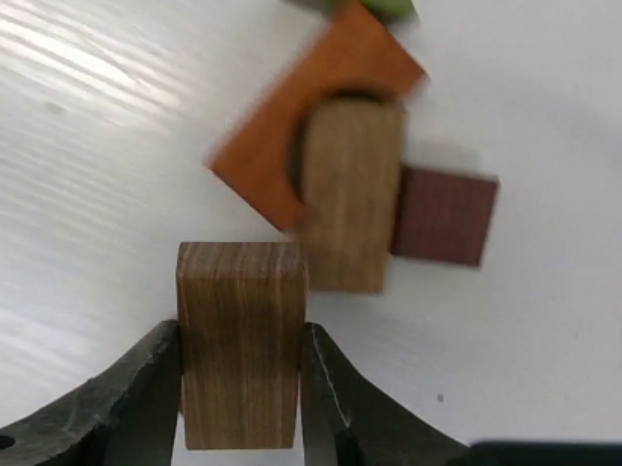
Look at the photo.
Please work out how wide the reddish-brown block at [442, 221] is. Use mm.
31
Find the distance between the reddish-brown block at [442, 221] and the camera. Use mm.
189
